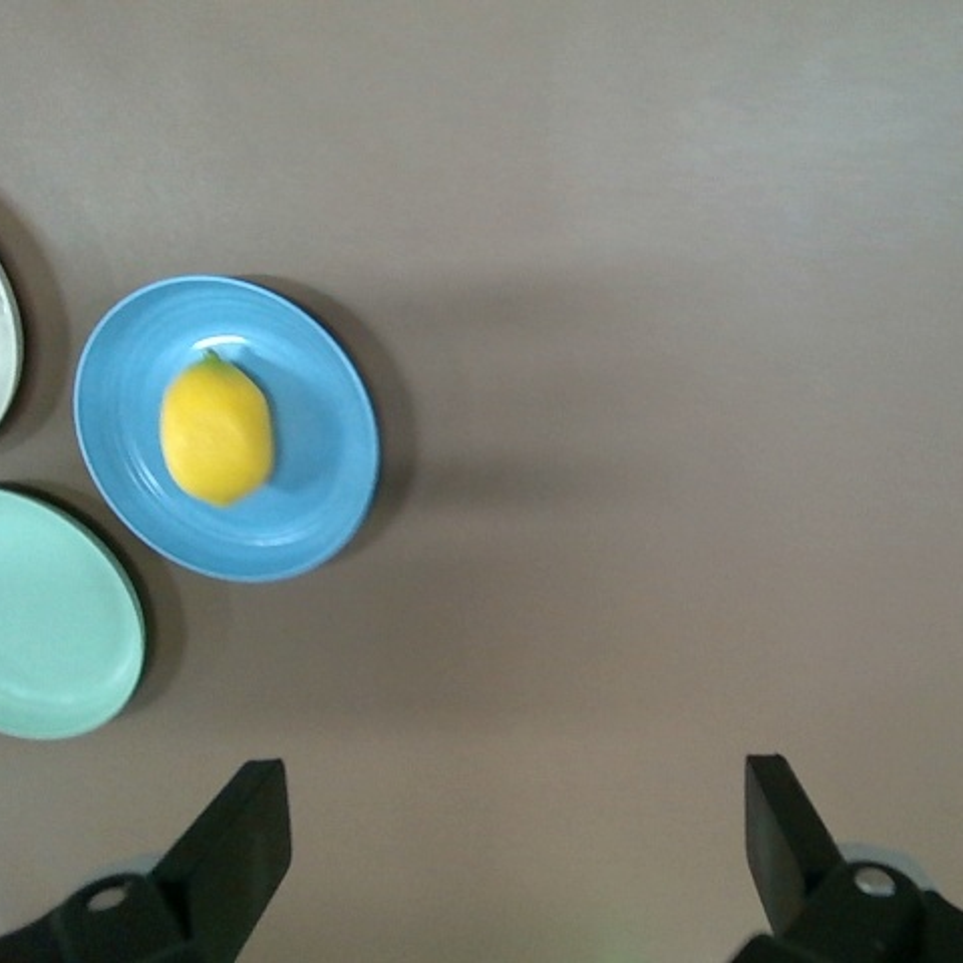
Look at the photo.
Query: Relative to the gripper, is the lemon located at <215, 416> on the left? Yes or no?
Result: Yes
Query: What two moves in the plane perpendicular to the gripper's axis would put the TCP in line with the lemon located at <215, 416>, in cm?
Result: It's 19.7 cm left and 6.6 cm up in the gripper's frame.
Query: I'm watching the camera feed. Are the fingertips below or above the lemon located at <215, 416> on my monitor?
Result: In the picture, the fingertips are below the lemon located at <215, 416>.
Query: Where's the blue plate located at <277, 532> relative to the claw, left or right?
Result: Left, judging by the image.
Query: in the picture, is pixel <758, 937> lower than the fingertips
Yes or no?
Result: Yes.
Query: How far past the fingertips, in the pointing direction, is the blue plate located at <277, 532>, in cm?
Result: Still 36.3 cm.
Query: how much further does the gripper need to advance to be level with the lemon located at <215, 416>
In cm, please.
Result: 30.7 cm along the approach axis.
